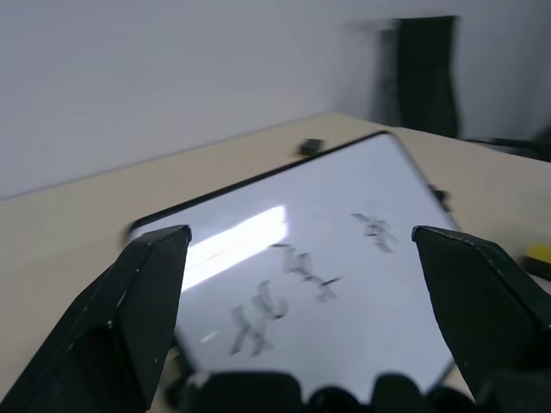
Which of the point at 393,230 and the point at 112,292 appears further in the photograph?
the point at 393,230

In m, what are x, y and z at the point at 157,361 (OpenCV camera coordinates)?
(-0.026, 0.034, 0.075)

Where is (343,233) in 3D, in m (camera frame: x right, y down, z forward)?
(0.057, 0.021, 0.282)

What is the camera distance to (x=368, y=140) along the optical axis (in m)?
0.340

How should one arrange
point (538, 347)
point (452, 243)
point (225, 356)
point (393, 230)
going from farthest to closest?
point (393, 230), point (225, 356), point (452, 243), point (538, 347)

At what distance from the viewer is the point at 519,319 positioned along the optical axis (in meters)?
0.062

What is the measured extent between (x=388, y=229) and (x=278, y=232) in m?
0.112

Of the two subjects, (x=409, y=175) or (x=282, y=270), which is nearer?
(x=282, y=270)

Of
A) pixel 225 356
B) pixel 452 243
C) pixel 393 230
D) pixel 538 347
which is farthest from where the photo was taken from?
pixel 393 230

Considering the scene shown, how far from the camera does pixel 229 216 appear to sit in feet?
0.797

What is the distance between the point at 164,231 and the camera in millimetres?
94

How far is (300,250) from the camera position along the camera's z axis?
0.257m

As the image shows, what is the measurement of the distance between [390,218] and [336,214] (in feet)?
0.201

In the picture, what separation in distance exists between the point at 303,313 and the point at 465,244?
0.578 feet

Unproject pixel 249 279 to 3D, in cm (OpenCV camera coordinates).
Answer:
(-1.8, 4.9, 23.2)

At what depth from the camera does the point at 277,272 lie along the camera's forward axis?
0.243m

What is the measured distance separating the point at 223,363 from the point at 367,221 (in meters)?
0.167

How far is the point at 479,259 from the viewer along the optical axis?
0.241 ft

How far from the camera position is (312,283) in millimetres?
252

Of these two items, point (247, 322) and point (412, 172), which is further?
point (412, 172)

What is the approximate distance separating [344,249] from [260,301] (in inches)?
3.40

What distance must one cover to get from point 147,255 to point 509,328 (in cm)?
7.3

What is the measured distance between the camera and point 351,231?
28.6cm
